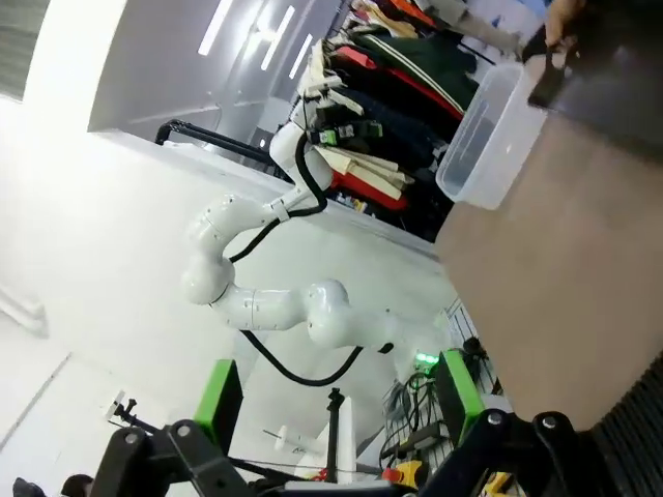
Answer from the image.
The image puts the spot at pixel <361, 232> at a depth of 2.10 meters.
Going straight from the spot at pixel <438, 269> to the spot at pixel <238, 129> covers 4.52 meters.
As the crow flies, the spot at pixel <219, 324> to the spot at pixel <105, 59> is 1.79 meters.
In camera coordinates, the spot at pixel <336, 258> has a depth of 2.07 meters.
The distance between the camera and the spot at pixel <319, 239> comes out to 2.03 meters.
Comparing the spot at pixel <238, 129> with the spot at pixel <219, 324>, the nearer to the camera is the spot at pixel <219, 324>.
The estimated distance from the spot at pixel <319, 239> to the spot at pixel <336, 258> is 0.14 meters.
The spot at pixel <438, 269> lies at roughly 2.09 meters from the camera.
